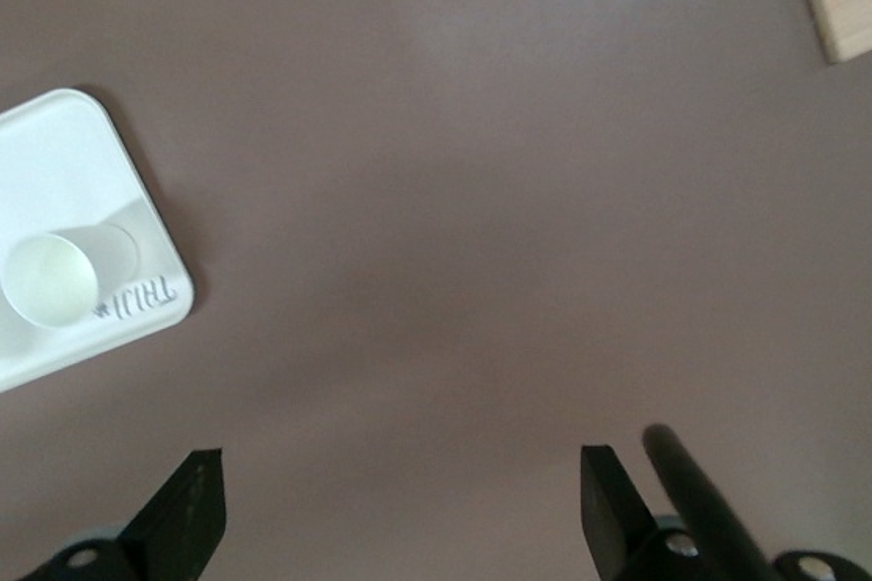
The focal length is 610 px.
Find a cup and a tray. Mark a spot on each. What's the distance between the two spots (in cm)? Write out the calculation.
Cup: at (52, 281), depth ≈ 48.3 cm
Tray: at (33, 163), depth ≈ 51.9 cm
Difference across the image ≈ 10.7 cm
Depth difference = 51.9 − 48.3 = 3.6 cm
Straight-line distance = √(difference across the image² + depth difference²) = √(10.7² + 3.6²) = 11.3 cm
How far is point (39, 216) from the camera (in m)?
0.531
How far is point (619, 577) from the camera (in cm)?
9.7
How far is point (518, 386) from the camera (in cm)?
55.9
